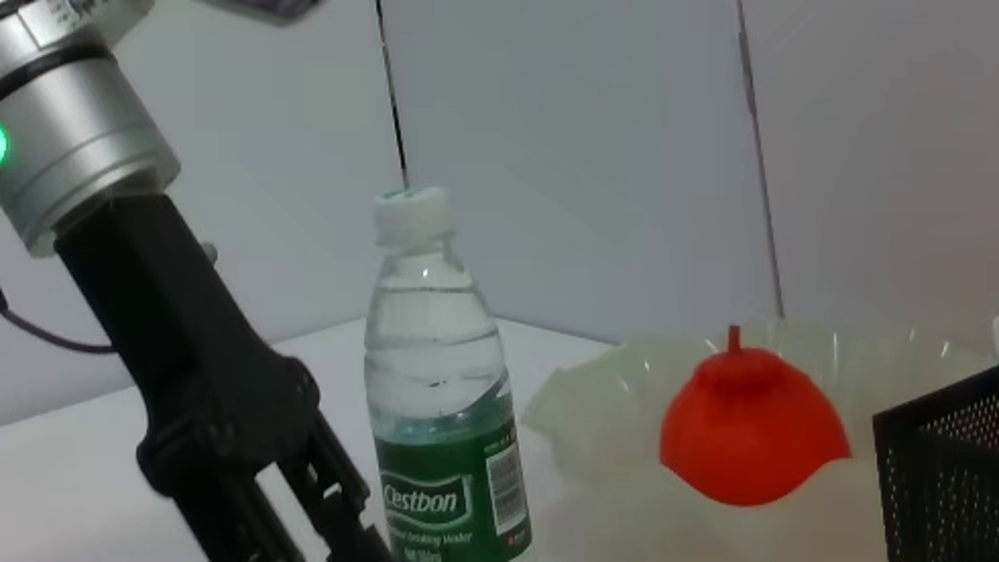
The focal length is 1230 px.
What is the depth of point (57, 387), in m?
0.951
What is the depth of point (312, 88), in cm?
104.1
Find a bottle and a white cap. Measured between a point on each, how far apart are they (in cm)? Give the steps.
Bottle: at (434, 351), depth ~ 49.8 cm
White cap: at (412, 218), depth ~ 50.0 cm
Difference across the image ~ 5.4 cm
Depth difference = 50.0 - 49.8 = 0.2 cm
Straight-line distance = sqrt(difference across the image**2 + depth difference**2) = sqrt(5.4**2 + 0.2**2) = 5.4 cm
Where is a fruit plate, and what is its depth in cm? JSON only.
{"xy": [633, 516], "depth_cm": 52.0}
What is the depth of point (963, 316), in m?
0.631
